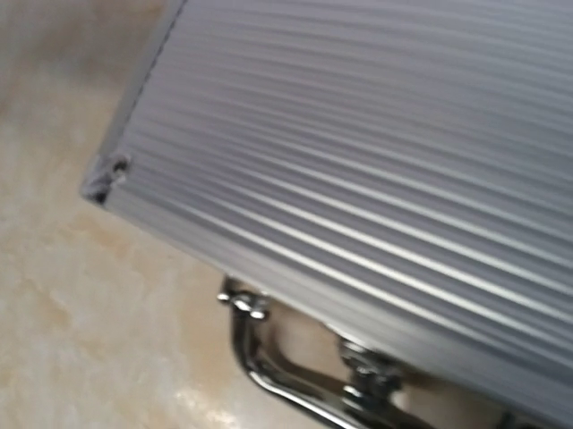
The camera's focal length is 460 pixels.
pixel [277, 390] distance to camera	0.15 m
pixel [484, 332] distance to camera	0.08 m
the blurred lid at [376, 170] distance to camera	0.10 m
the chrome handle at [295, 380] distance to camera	0.15 m
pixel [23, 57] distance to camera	0.31 m
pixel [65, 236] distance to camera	0.24 m
